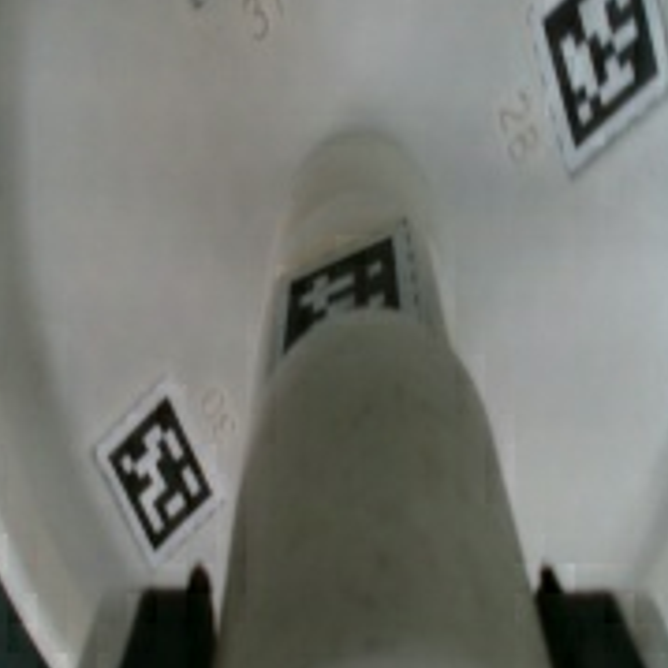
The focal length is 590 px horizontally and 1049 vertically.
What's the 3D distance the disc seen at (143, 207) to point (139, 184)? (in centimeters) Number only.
0.3
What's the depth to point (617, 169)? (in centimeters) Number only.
14.0
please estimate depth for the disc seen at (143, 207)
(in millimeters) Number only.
146
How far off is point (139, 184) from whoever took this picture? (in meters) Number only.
0.145
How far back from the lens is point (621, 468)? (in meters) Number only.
0.160
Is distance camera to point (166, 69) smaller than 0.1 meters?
No.
